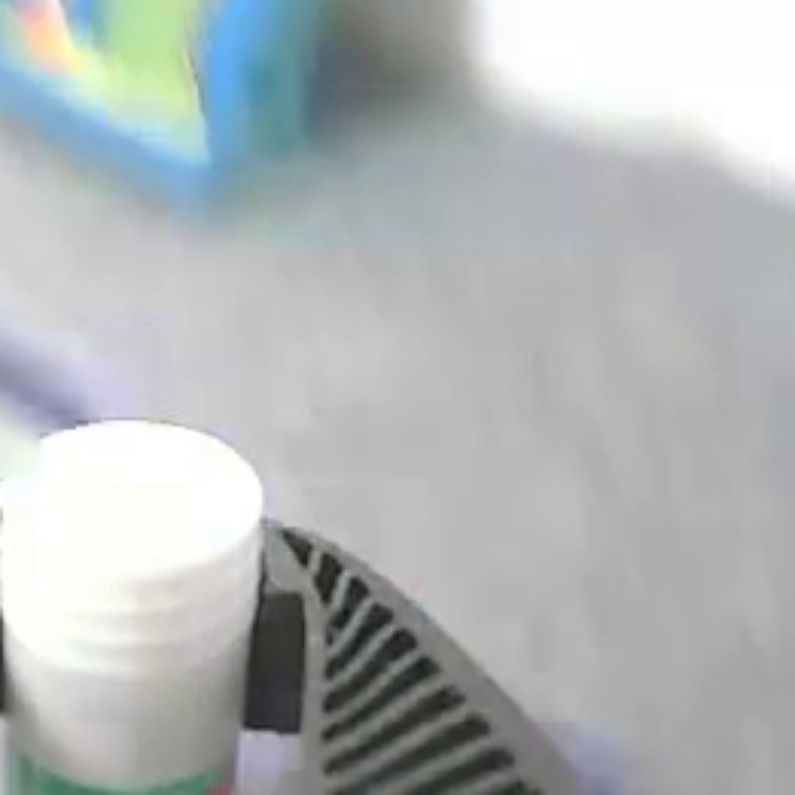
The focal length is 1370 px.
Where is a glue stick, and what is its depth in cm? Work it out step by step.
Position in the image: (129, 540)
Opposite edges: (7, 717), (242, 717)
Span in pixels = 242 − 7 = 235 px
True span ≈ 2.2 cm
Depth = focal length × true span ÷ span in pixels = 1370 × 2.2 ÷ 235 = 12.8 cm
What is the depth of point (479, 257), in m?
0.526
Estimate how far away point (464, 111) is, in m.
0.620
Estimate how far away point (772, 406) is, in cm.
43.9
